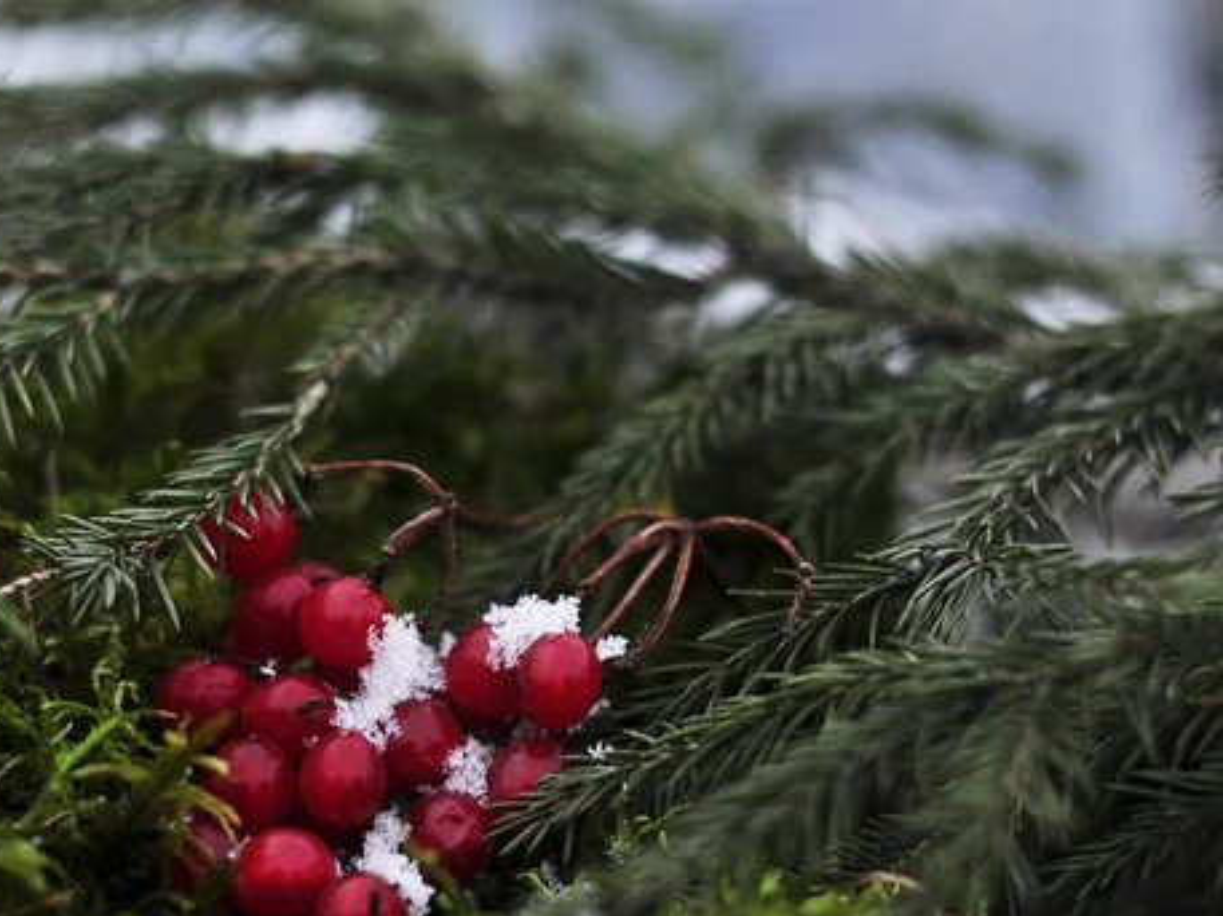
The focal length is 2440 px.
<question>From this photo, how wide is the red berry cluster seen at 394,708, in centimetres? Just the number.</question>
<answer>4.0</answer>
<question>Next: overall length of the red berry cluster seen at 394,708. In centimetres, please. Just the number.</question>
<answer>6.2</answer>
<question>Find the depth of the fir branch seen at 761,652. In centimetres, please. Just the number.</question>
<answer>23.2</answer>
